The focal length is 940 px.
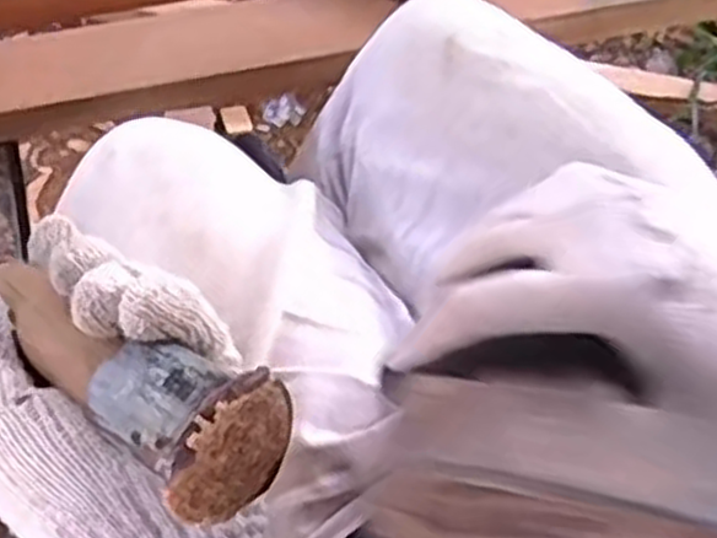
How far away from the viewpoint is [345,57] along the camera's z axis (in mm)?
738

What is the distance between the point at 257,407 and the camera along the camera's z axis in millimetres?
272

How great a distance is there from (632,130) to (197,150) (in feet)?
0.794

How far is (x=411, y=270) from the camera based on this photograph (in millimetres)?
522

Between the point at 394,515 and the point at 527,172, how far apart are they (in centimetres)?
31.4

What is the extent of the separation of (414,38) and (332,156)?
14.0cm

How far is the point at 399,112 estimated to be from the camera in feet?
1.869

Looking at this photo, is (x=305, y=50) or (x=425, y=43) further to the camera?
(x=305, y=50)

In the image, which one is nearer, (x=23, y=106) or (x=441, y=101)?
(x=441, y=101)

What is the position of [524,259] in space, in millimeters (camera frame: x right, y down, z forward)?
(46, -2, 268)

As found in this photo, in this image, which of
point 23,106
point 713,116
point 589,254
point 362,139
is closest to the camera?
point 589,254

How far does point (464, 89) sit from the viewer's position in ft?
1.793

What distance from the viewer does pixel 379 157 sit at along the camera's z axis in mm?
574

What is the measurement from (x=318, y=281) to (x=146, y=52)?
1.062 ft

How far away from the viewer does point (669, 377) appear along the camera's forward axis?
257 millimetres

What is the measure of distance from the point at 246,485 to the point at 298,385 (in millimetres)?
145

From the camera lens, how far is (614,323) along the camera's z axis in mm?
253

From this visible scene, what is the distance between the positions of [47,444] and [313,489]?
0.137m

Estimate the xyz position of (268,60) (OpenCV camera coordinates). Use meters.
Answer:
(-0.069, -0.159, 0.721)

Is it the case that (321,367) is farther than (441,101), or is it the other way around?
(441,101)

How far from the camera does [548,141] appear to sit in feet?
1.663

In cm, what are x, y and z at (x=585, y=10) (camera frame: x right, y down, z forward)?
(18.1, -20.8, 78.5)

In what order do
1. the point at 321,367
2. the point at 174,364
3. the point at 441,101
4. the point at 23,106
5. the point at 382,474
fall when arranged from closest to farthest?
the point at 382,474 < the point at 174,364 < the point at 321,367 < the point at 441,101 < the point at 23,106
